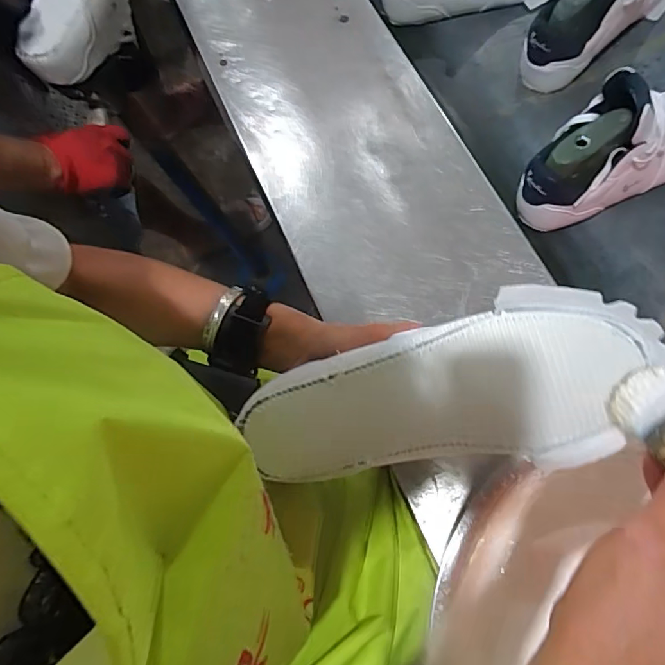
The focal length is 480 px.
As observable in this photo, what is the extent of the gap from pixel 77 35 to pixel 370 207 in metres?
0.419

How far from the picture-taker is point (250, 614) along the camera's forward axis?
0.771 feet

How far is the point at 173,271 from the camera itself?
1.384ft

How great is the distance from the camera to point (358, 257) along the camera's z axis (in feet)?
1.793

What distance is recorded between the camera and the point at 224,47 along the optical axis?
66.3 centimetres

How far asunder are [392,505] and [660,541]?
307 mm

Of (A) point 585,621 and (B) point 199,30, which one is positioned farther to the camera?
(B) point 199,30

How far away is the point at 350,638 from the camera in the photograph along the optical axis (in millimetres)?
407

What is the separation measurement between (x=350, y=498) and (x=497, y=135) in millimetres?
479

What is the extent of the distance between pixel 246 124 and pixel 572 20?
418mm

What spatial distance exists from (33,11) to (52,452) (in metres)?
0.679

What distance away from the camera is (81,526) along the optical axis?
5.89 inches

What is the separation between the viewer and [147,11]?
5.528ft

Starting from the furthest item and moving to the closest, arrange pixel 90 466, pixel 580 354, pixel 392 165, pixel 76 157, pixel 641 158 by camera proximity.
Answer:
pixel 76 157
pixel 392 165
pixel 641 158
pixel 580 354
pixel 90 466

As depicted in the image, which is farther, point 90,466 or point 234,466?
point 234,466

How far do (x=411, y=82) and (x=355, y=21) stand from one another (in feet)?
0.447

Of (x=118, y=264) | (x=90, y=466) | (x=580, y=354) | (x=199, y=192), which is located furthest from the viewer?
(x=199, y=192)

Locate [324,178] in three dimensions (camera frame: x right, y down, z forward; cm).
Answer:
(-0.6, -18.8, 58.2)

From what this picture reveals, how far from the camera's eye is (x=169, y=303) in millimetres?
414

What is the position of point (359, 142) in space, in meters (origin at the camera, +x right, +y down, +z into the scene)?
(0.037, -0.237, 0.589)

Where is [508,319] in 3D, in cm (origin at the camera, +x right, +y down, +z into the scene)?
(11.1, -0.9, 29.1)

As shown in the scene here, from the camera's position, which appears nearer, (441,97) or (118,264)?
(118,264)

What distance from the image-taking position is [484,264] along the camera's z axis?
1.690 ft
